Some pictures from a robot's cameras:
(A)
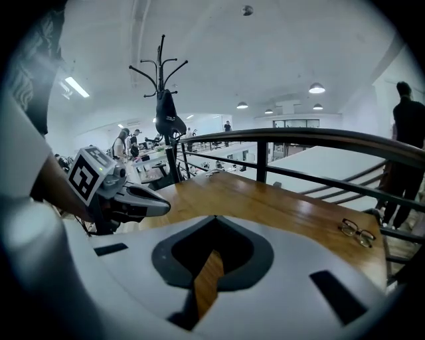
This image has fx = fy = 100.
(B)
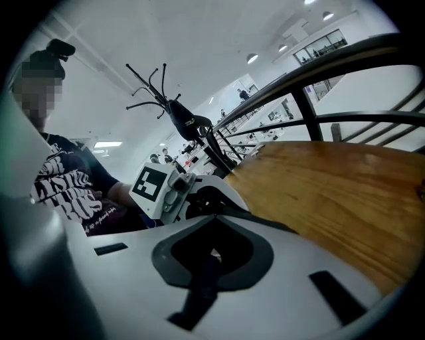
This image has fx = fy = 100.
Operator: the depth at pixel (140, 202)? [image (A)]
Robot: roughly 14.0 centimeters
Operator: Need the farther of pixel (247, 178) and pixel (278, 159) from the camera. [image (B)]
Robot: pixel (247, 178)
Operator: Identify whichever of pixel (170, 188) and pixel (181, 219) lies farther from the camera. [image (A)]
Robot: pixel (170, 188)
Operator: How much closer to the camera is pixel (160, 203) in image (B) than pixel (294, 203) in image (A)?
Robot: 18.1 centimeters
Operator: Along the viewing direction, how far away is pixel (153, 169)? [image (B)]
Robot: roughly 15.6 centimeters
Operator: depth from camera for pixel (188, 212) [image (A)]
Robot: roughly 36.9 centimeters
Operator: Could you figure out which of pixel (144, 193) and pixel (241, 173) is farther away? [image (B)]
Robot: pixel (241, 173)
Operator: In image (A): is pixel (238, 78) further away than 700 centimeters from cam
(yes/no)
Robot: no
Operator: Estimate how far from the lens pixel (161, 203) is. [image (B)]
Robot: roughly 14.4 centimeters
